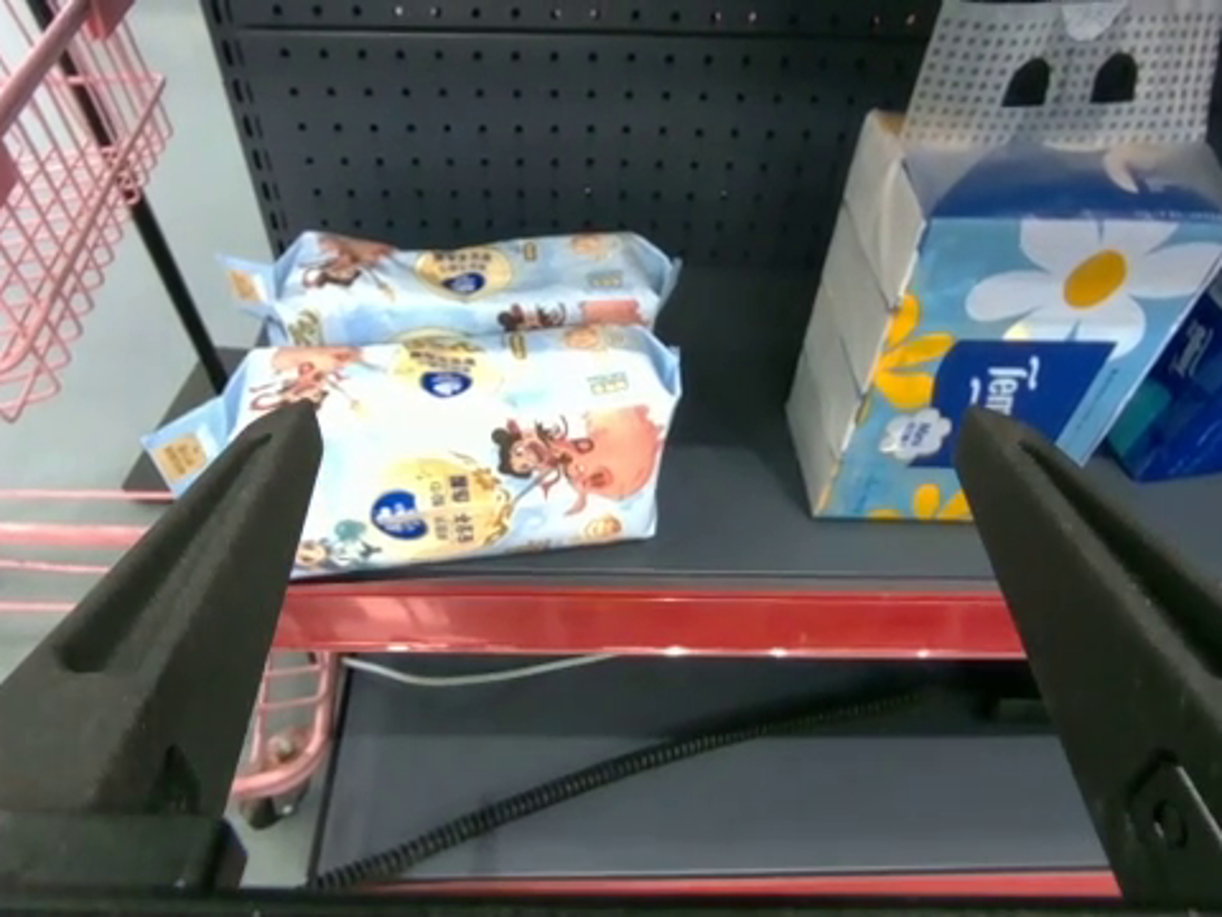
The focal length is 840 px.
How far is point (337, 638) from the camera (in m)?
0.463
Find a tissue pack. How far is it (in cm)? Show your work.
Location: (497, 431)
Opposite edges: (406, 344), (421, 562)
Span in the image = √((421 − 406)² + (562 − 344)²) = 219 px
Actual span ≈ 11.4 cm
Distance from the camera = focal length × actual span / span in the image = 840 × 11.4 / 219 = 43.7 cm
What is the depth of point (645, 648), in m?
0.469
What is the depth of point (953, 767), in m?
0.804
